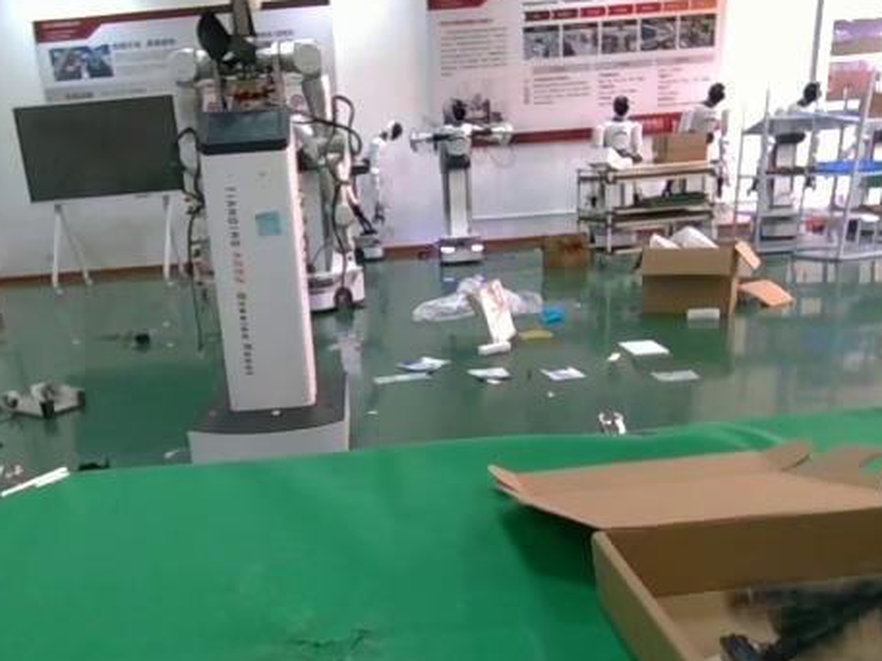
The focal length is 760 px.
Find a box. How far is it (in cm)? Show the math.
Position in the image: (676, 149)
Opposite edges: (654, 149), (706, 146)
Size in the image = sqrt((706 - 654)**2 + (149 - 146)**2) = 52 px
Actual size ~ 36.8 cm
Depth = focal length * actual size / size in the image = 760 * 36.8 / 52 = 537.8 cm
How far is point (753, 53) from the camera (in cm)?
604.3
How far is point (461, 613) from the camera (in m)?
0.538
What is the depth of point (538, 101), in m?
6.272
